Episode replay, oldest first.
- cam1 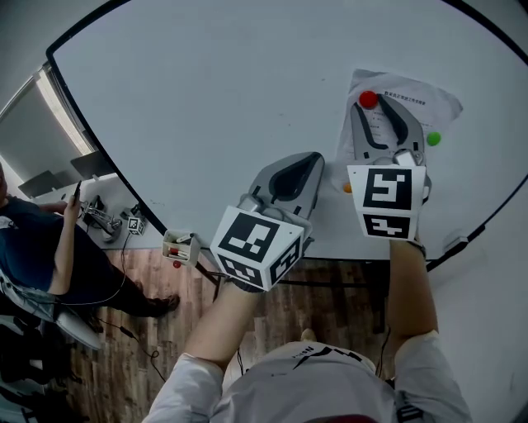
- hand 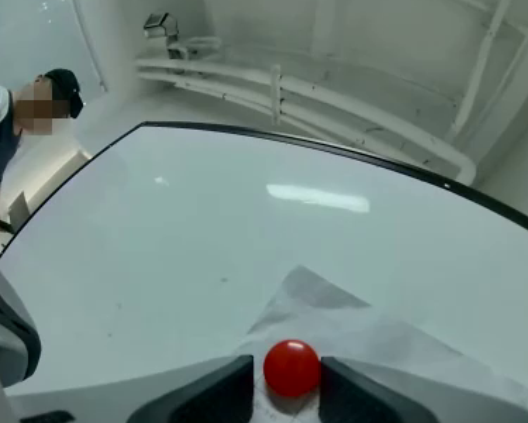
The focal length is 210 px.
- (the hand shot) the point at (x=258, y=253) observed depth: 15 cm.
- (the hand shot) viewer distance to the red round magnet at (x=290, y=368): 9 cm.
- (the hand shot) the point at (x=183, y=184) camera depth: 24 cm.
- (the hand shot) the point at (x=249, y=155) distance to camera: 26 cm.
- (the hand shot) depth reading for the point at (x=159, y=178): 27 cm.
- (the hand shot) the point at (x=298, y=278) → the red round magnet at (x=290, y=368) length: 6 cm.
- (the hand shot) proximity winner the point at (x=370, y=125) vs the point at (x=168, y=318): The point at (x=168, y=318).
